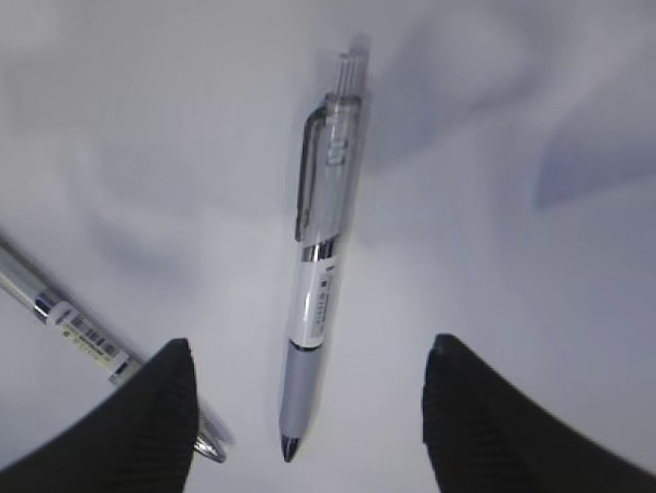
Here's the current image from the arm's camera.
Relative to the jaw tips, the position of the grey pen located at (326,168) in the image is higher.
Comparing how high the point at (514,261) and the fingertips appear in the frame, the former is higher.
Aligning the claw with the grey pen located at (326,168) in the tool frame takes 7 millimetres to the right and 27 millimetres up.
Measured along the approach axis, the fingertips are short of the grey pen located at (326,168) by 52 millimetres.
